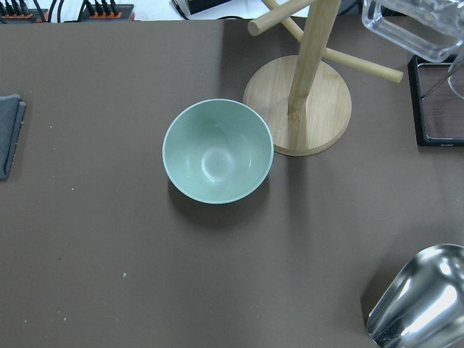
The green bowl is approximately 133 mm in width.
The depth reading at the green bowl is 453 mm.
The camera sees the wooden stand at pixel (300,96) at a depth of 422 mm.
